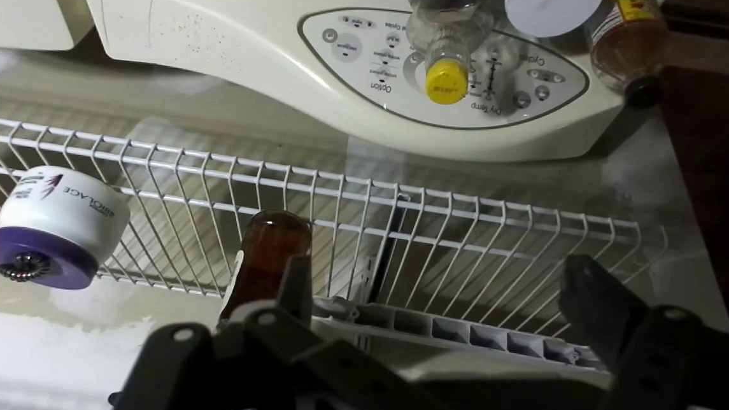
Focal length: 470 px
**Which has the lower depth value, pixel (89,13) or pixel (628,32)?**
pixel (628,32)

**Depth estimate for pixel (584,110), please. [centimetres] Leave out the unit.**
58.1

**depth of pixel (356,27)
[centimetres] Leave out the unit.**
56.8

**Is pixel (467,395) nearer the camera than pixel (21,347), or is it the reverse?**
pixel (467,395)

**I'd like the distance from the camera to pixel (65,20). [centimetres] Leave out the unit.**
57.4

